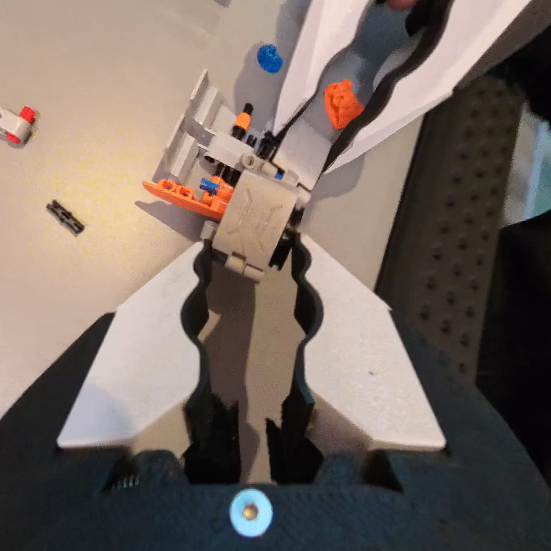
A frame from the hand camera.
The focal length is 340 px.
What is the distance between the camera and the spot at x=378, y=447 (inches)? 2.5 in
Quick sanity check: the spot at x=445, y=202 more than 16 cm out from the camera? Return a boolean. true
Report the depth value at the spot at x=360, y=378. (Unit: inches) 3.0 in
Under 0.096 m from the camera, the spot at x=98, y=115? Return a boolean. false
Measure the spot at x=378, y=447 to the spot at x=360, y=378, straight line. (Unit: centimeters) 1.5 cm
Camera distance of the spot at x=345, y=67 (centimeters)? 24.0 cm
